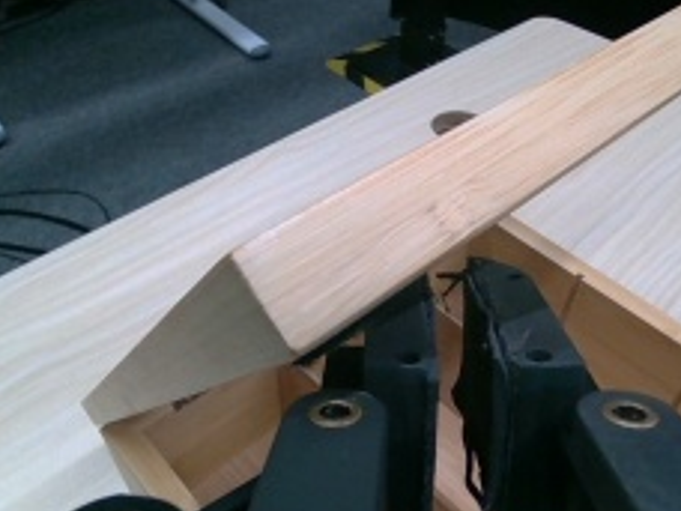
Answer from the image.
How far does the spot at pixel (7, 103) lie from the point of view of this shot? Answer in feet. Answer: The spot at pixel (7, 103) is at a depth of 5.6 feet.
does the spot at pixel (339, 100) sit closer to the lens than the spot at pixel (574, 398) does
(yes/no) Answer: No.
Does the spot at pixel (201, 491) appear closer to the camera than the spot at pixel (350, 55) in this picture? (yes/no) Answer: Yes.
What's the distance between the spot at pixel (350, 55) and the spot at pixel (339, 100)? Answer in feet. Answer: The Euclidean distance from the spot at pixel (350, 55) to the spot at pixel (339, 100) measures 0.7 feet.
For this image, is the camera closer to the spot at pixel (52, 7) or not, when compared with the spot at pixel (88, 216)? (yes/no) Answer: No.
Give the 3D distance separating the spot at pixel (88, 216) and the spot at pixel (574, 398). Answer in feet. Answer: In the real scene, the spot at pixel (88, 216) and the spot at pixel (574, 398) are separated by 4.7 feet, point to point.
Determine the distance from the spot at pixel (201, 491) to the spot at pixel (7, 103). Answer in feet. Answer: The actual distance between the spot at pixel (201, 491) and the spot at pixel (7, 103) is close to 5.5 feet.
